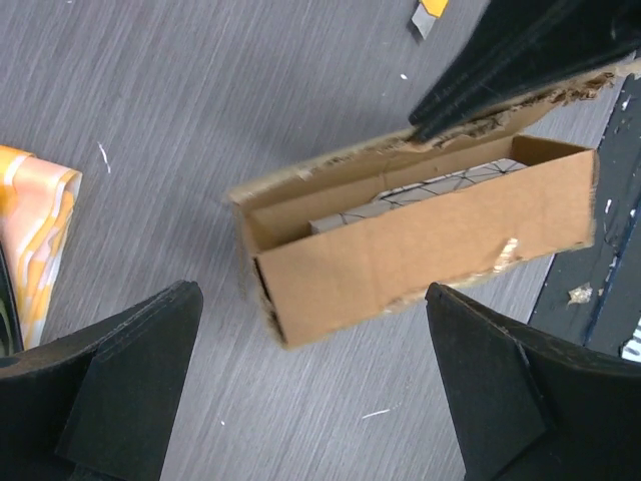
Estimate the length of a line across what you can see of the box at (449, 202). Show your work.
Real size ≈ 22.8 cm
Edges: (253, 271), (594, 152)
Apparent size = √((594 − 253)² + (271 − 152)²) = 361 px
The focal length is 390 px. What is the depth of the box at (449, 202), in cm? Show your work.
Distance = focal length × real size / apparent size = 390 × 22.8 / 361 = 24.6 cm
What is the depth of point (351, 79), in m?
0.314
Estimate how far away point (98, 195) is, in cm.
28.8
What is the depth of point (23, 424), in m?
0.060
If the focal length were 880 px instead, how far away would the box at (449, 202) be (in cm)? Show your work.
Distance = focal length × real size / apparent size = 880 × 22.8 / 361 = 55.6 cm
